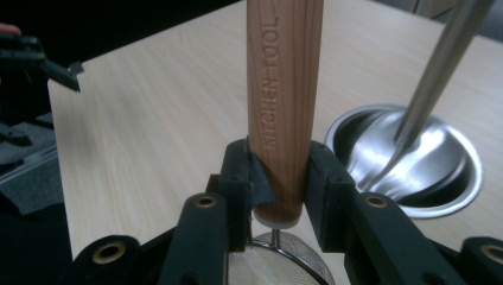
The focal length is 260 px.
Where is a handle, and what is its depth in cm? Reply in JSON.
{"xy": [284, 24], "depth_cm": 6.9}
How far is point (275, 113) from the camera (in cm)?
8.0
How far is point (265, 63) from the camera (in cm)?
7.6
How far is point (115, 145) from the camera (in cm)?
32.9
